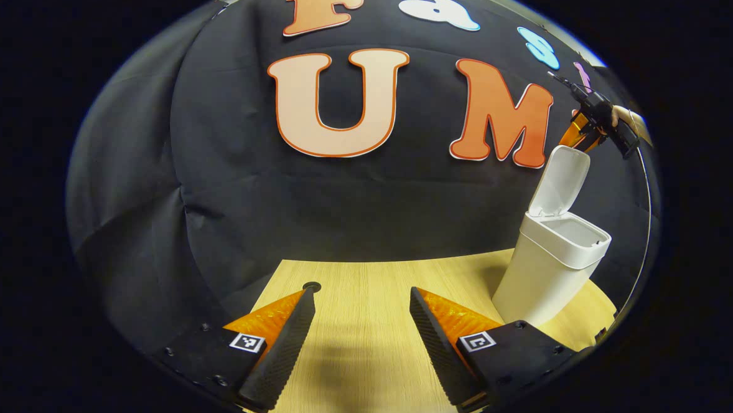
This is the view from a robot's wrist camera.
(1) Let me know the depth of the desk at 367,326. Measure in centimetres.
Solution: 41.5 centimetres
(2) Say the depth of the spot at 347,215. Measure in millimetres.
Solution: 548 millimetres
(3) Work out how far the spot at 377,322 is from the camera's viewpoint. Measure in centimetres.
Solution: 42.8 centimetres
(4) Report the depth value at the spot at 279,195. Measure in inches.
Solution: 19.8 inches
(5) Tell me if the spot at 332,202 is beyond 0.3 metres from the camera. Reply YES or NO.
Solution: YES
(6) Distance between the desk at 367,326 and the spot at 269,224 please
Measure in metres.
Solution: 0.422 metres
